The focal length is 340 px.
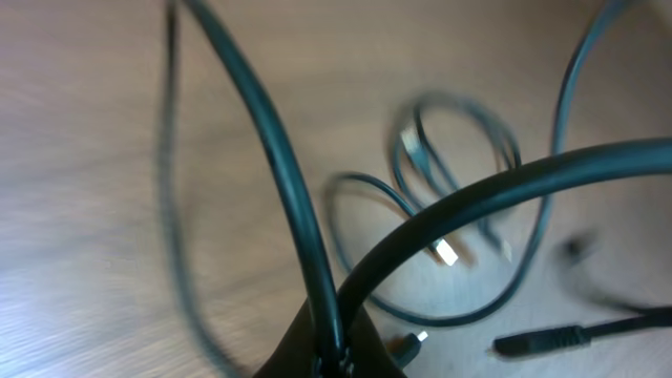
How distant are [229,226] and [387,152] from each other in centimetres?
14.3

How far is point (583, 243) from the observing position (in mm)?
335

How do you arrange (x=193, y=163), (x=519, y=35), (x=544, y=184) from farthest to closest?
(x=519, y=35)
(x=193, y=163)
(x=544, y=184)

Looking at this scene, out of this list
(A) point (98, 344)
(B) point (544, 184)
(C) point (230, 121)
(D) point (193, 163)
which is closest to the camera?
(B) point (544, 184)

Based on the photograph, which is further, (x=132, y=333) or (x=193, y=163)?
(x=193, y=163)

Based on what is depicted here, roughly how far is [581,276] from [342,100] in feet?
0.906

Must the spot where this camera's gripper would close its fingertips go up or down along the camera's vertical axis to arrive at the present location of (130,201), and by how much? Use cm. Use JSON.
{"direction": "up", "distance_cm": 2.7}

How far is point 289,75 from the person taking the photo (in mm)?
281

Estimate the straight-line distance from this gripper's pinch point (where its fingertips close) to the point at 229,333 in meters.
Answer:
0.131

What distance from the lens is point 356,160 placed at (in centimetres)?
27.5

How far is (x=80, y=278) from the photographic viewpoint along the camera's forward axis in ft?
0.602

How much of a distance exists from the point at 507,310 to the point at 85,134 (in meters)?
0.330

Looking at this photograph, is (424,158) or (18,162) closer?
(18,162)

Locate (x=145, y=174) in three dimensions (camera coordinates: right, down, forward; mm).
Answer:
(-121, -10, 214)

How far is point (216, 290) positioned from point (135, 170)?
0.299 feet

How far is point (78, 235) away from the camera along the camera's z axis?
0.190 meters

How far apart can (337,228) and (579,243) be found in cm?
25.4

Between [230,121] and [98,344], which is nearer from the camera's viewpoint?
[98,344]

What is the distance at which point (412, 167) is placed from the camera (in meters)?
0.292

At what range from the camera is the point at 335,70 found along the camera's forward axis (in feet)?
0.987

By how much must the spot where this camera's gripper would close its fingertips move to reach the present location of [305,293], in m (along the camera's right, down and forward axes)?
(-0.020, 0.034, 0.127)

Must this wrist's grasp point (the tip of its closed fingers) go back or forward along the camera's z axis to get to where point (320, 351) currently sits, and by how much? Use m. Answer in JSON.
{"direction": "back", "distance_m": 0.028}

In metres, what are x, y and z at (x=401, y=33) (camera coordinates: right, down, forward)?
(0.067, -0.162, 0.351)

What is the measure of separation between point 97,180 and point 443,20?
1.222ft

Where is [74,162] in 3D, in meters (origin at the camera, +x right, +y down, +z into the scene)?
(-0.158, -0.017, 0.203)

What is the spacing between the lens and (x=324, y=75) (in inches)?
11.61

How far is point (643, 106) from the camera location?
0.481 meters
